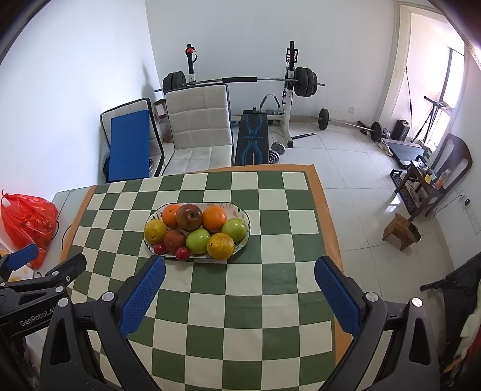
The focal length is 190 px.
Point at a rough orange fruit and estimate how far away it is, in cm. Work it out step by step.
Pixel: (214, 216)
Edges: (202, 219), (226, 219)
Span in pixels = 226 − 202 = 24 px
Physical span ≈ 5.6 cm
Depth = focal length × physical span ÷ span in pixels = 190 × 5.6 ÷ 24 = 44.3 cm
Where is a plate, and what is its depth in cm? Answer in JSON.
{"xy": [233, 210], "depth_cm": 47.7}
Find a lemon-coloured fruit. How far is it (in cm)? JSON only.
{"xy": [156, 230], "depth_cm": 39.9}
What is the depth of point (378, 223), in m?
1.24
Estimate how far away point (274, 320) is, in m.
0.33
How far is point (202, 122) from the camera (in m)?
1.06
